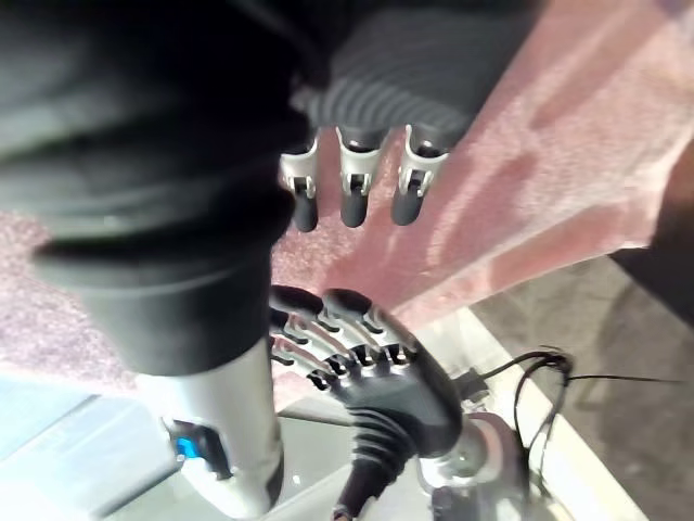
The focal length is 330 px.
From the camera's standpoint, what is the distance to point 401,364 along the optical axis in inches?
8.00

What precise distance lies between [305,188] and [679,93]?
10.45 inches

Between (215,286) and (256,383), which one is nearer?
(215,286)

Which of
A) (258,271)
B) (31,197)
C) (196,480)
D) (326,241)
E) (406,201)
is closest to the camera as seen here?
(31,197)

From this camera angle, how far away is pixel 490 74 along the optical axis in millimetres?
73

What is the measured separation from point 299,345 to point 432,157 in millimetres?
130

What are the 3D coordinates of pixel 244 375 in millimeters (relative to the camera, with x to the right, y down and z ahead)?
(-23, 26, 81)

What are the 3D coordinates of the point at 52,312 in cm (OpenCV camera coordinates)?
(-14.5, 2.2, 16.7)

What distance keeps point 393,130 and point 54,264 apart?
6.95 inches

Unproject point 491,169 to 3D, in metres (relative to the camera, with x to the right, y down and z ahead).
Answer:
(0.109, -0.069, 0.227)

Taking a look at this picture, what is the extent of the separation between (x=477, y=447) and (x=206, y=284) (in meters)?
0.31

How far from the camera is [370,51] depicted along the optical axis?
6.2 cm

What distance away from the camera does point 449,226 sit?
0.24 meters

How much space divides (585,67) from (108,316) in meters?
0.28

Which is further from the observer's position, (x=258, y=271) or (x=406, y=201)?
(x=406, y=201)

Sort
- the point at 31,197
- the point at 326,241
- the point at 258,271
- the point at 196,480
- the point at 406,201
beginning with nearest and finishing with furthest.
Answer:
the point at 31,197, the point at 258,271, the point at 196,480, the point at 406,201, the point at 326,241

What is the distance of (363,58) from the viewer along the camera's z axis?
0.208 feet

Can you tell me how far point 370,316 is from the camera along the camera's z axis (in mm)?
188

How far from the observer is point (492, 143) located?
21.9 centimetres

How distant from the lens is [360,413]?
0.23 metres

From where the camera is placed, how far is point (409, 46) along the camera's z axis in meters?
0.06

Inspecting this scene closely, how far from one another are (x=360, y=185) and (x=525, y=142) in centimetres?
13.7

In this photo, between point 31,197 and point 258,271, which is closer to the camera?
point 31,197
